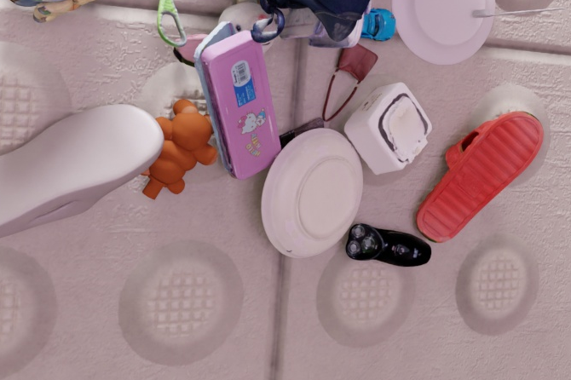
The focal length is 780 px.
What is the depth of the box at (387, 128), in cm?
110.3
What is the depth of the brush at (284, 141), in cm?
107.9
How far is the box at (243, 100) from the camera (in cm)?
97.2
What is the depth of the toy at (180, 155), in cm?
99.9
